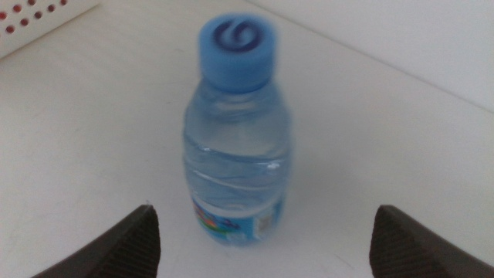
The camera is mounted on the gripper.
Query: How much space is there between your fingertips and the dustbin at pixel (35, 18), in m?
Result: Looks like 0.381 m.
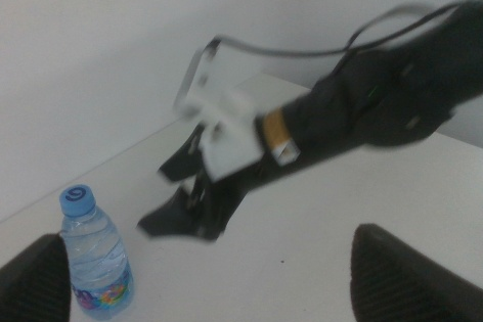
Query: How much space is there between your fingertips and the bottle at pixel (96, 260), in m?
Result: Looks like 0.366 m.
